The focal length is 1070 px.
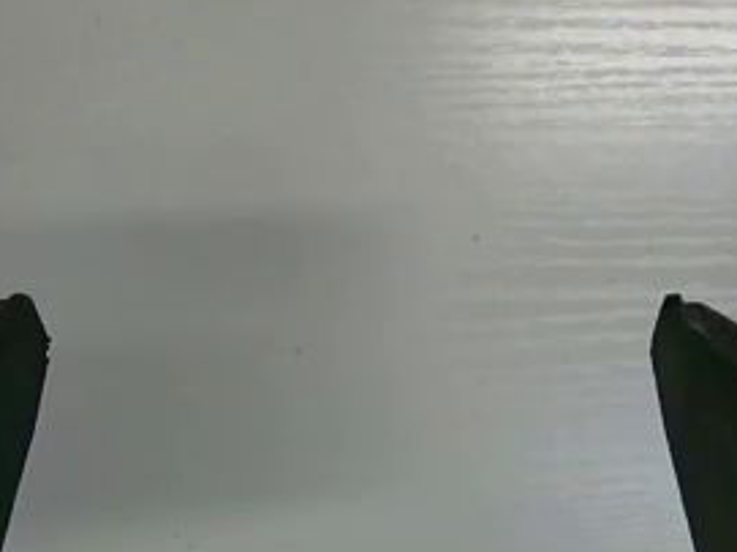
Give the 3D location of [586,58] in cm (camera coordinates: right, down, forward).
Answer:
(5.1, -5.1, 24.4)

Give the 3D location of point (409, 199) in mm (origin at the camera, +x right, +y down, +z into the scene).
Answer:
(10, -18, 247)

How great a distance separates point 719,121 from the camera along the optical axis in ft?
0.820

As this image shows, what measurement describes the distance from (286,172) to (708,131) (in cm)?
10.0

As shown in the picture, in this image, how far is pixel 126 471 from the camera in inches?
10.01

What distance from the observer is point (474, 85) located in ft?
0.798

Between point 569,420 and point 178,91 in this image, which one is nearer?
point 178,91

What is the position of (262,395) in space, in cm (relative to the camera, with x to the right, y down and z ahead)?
(-2.5, 2.8, 25.4)

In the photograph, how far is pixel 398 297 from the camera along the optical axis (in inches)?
9.91

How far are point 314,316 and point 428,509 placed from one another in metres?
0.056

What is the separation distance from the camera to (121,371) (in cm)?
24.9

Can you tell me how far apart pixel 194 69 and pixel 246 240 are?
4.1 centimetres

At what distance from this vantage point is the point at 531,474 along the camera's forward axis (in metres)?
0.264

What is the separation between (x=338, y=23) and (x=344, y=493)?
0.111 meters

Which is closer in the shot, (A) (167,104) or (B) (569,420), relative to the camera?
(A) (167,104)

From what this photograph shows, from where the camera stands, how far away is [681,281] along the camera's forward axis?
25.7 cm

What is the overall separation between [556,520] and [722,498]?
0.485 ft

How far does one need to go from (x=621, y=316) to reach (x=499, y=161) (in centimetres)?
4.9

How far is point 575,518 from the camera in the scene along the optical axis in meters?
0.267

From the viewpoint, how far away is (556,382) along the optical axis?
26.0cm
